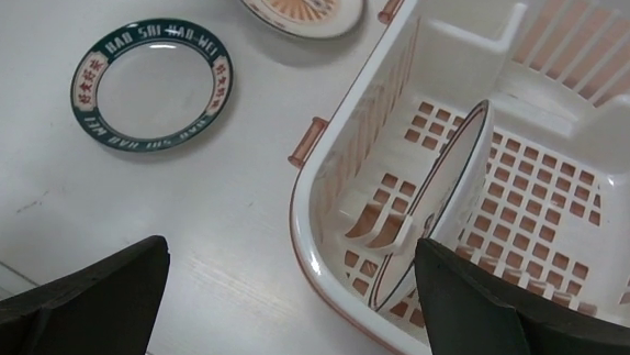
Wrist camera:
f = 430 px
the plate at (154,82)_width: 20 cm.
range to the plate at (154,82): 54 cm.
